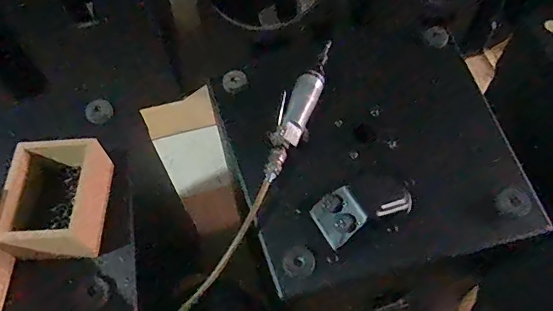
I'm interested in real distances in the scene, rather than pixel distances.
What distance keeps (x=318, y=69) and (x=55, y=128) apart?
0.905 m

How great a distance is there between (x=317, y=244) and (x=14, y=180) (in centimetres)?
39.5

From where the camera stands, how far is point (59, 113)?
122.1 centimetres

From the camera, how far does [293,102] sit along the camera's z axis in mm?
629

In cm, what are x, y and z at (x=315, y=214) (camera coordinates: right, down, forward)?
(5.2, 7.8, 56.5)

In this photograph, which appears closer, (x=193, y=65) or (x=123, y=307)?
(x=123, y=307)

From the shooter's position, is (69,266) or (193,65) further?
(193,65)

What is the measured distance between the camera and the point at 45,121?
4.020ft

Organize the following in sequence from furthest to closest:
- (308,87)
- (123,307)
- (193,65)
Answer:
1. (193,65)
2. (308,87)
3. (123,307)

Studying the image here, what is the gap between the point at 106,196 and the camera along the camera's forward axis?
23.17 inches

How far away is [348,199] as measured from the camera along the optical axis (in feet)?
1.792

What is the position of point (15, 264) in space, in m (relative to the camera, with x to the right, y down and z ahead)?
(-0.337, 0.141, 0.549)

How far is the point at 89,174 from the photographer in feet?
1.832

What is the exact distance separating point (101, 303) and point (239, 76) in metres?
0.389

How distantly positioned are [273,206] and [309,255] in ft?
0.270

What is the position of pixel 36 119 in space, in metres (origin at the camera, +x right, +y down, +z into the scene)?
(-0.688, -0.102, 1.220)

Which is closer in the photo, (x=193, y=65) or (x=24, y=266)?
(x=24, y=266)

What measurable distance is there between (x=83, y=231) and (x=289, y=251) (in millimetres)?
260

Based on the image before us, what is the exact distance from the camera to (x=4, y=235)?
499 millimetres

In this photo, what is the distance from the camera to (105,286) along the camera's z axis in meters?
0.544

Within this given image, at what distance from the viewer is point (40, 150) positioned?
56.6 centimetres

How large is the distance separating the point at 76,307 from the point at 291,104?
0.394 m

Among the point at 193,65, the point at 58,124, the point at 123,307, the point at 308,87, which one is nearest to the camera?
the point at 123,307
